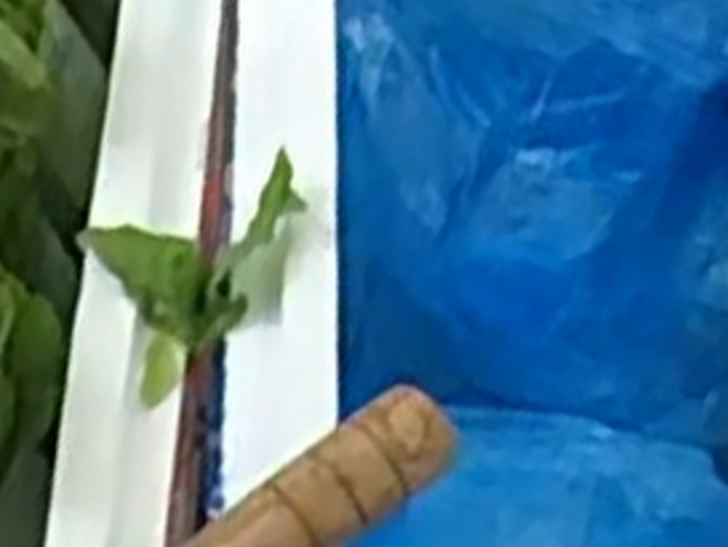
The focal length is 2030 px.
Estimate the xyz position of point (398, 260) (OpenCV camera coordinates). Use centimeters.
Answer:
(1.2, -0.5, 73.0)

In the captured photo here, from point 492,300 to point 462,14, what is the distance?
0.370ft

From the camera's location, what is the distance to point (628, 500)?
0.705 meters

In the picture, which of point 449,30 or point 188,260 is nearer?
point 188,260

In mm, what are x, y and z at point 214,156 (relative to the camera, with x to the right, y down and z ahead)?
(-45, -35, 616)

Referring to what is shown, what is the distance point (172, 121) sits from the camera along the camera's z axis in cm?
61.5

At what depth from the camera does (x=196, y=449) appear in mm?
557

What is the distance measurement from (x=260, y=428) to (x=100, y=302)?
0.190 ft

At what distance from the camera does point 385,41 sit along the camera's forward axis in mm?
732

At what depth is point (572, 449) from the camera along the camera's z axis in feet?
2.329

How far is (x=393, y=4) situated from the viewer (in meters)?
0.763

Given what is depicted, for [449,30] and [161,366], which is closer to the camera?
[161,366]

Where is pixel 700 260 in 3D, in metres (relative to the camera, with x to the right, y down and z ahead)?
(0.127, -0.005, 0.788)

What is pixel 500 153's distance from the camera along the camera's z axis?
0.729 meters

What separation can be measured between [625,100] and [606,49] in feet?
0.066

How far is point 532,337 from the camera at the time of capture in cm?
74.1

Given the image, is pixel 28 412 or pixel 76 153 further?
pixel 76 153

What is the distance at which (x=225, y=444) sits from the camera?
55.3 centimetres

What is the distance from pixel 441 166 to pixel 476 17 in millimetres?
75

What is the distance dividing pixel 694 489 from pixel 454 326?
0.334ft

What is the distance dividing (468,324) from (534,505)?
0.260 feet
